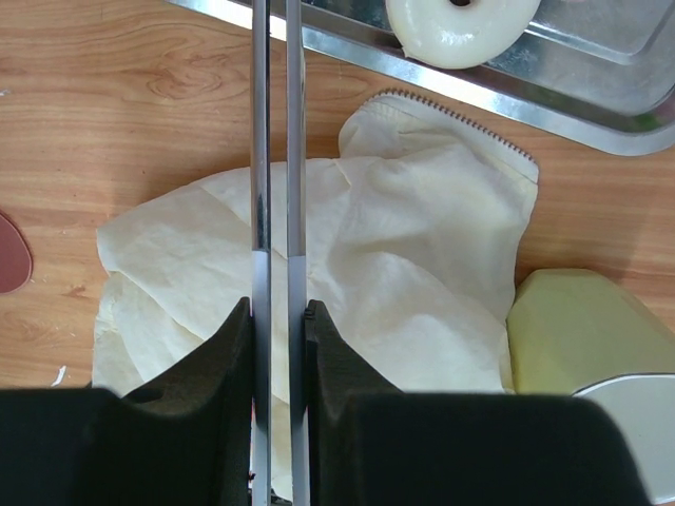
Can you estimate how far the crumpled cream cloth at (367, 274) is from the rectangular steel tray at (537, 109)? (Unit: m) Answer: 0.126 meters
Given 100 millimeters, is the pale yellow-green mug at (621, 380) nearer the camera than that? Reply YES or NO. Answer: NO
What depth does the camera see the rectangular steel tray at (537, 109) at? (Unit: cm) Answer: 24.6 centimeters
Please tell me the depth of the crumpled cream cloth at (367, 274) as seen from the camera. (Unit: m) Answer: 0.234 meters
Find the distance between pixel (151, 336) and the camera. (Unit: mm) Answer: 232 millimeters
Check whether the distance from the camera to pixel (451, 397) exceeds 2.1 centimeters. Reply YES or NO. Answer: YES
